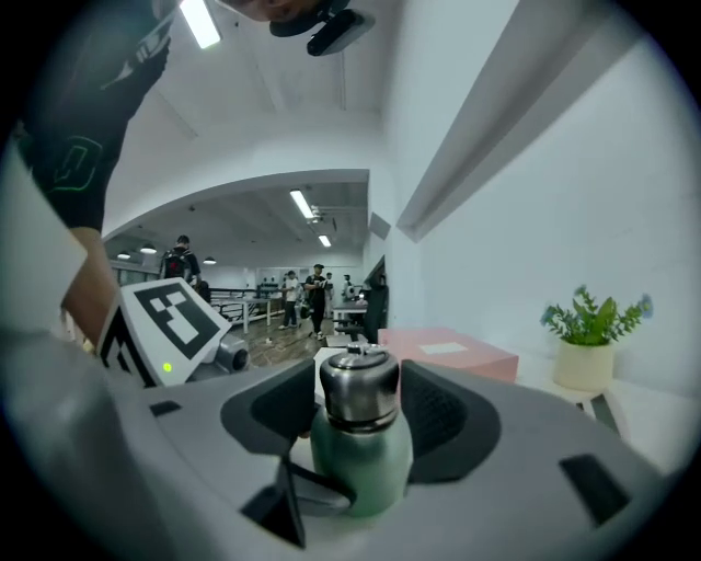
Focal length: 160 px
**Question:** I'd like to know which is nearer the camera: point (417,163) or point (237,163).
**Answer:** point (417,163)

**Question:** I'd like to know which is nearer the camera: point (443,305) or point (491,277).
**Answer:** point (491,277)

**Question:** I'd like to know which is nearer the camera: point (398,144) or point (274,138).
**Answer:** point (398,144)

**Question:** What is the depth value of point (298,424)? A rough figure will do.
**Answer:** 8 cm

**Question:** What's the straight distance from point (443,305) over to point (491,277)? A rough figure will do.
**Answer:** 39 cm

**Question:** How far does point (298,424) sit from point (274,138)? A rough figure will do.
**Answer:** 245 cm

